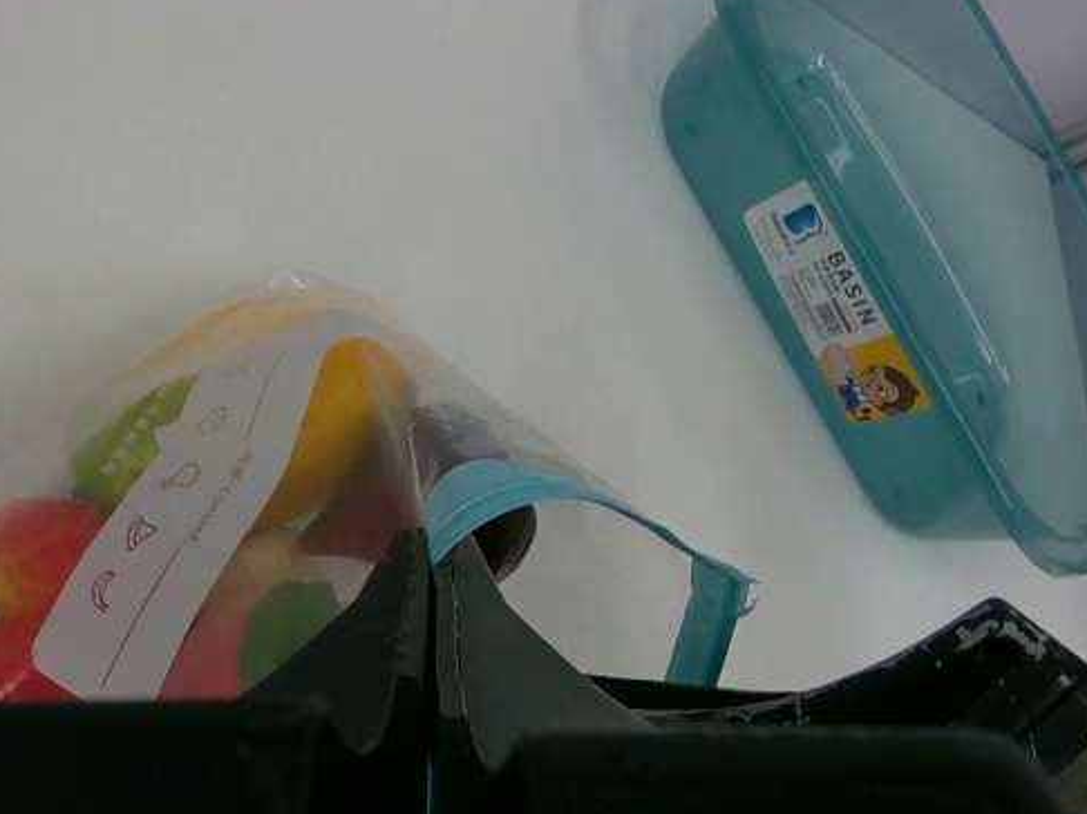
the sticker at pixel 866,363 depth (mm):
425
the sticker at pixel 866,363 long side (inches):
4.8
